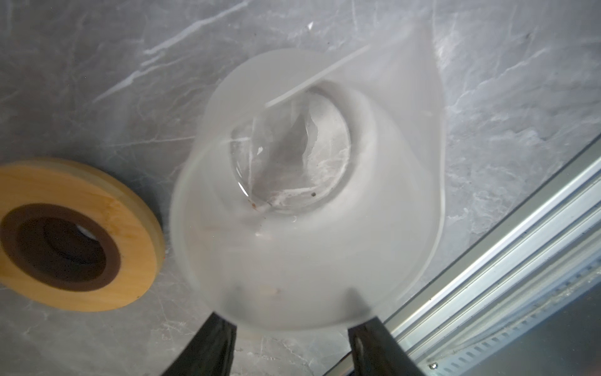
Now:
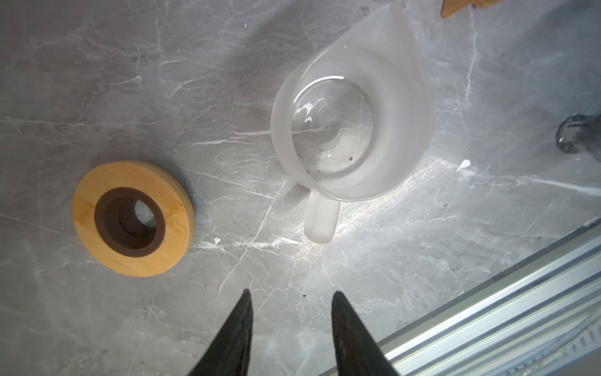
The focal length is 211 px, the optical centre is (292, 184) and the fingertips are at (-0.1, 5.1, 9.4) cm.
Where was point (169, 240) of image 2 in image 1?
[127, 252]
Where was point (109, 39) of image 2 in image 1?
out of view
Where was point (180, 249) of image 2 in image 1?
[150, 257]
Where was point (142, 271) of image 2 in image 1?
[120, 300]
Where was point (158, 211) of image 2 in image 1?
[90, 222]
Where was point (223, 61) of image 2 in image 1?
out of view
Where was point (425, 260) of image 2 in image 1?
[501, 141]
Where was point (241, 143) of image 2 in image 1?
[164, 68]
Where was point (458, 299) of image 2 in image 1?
[555, 177]
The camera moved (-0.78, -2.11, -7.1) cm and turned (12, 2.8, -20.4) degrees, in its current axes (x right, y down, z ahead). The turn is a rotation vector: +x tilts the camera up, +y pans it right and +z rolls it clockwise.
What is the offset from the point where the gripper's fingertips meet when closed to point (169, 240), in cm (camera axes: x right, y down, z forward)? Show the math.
Match in image 1: (127, 252)
Lens distortion: small
Corrected for the turn = (127, 252) rotated by (-12, -2.8, 20.4) degrees = (75, 235)
Disparity in x = 75 - 169 = -94 px
Pixels from centre = 75 - 292 = -217 px
Depth = (focal length * move right - pixels from centre * move ahead) / disparity = (211 * (-0.78) - (-217) * (-7.1)) / (-94) = (-164.58 - 1540.7) / (-94) = -1705.28 / (-94) = 18.1 cm
Right of the camera: about -10.6 cm
Down from the camera: about 4.5 cm
From the fingertips = (right, down, depth) - fingertips = (-10.6, 4.5, 18.1) - (-0.1, 5.1, 9.4) = (-10.5, -0.6, 8.7) cm
Between the fingers? no
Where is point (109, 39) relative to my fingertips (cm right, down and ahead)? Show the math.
Match in image 1: out of view, so can't triangulate
Depth by eye: about 17.5 cm
Right of the camera: about -15.3 cm
Down from the camera: about -11.2 cm
From the fingertips = (right, down, depth) - fingertips = (-15.3, -11.2, 17.5) - (-0.1, 5.1, 9.4) = (-15.2, -16.3, 8.1) cm
Between the fingers? no
